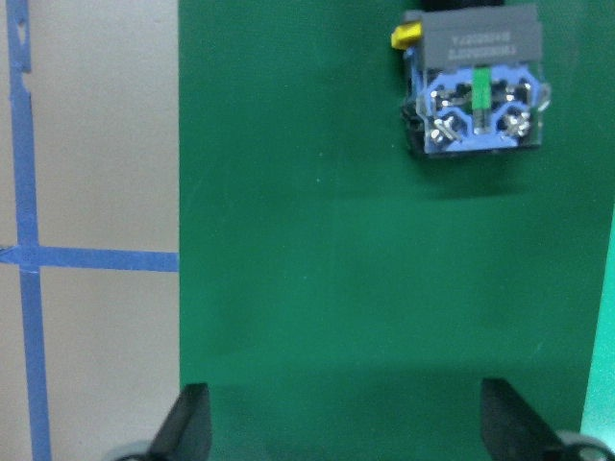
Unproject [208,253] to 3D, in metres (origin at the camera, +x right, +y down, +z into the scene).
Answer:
(-0.035, 0.008, 0.156)

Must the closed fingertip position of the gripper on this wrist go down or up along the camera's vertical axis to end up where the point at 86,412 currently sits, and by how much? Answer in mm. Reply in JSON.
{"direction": "down", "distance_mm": 39}

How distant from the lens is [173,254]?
8.85 inches

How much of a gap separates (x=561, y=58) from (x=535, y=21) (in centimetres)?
2.7

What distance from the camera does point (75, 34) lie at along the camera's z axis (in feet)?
0.681

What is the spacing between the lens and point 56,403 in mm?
235

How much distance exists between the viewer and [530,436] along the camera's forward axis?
0.366 ft

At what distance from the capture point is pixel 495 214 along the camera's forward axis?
15.6 centimetres

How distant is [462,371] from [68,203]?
7.66 inches

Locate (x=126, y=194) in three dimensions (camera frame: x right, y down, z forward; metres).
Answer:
(-0.090, -0.018, 0.220)

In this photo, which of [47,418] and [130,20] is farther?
[47,418]

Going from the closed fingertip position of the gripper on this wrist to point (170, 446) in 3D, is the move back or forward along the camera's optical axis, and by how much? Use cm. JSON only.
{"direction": "back", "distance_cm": 5.0}

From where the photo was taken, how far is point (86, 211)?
22.0cm

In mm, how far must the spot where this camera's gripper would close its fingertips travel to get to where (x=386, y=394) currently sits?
18

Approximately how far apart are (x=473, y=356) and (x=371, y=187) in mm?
73

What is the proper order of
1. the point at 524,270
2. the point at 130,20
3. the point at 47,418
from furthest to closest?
the point at 47,418, the point at 130,20, the point at 524,270

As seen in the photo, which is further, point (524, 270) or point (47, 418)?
point (47, 418)

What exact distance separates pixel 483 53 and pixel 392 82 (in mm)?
30

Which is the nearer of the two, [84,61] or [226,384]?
[226,384]

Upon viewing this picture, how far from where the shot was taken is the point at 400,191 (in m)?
0.155

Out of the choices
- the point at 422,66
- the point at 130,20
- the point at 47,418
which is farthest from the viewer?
the point at 47,418

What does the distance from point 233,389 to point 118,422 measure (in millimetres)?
113

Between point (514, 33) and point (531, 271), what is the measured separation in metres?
0.080

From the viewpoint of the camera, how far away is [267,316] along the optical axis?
160mm

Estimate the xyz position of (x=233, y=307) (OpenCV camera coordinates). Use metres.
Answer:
(-0.027, 0.028, 0.159)

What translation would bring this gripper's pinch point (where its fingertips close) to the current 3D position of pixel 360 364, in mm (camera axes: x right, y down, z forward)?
(7, -8, 4)

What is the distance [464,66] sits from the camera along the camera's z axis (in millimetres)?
131
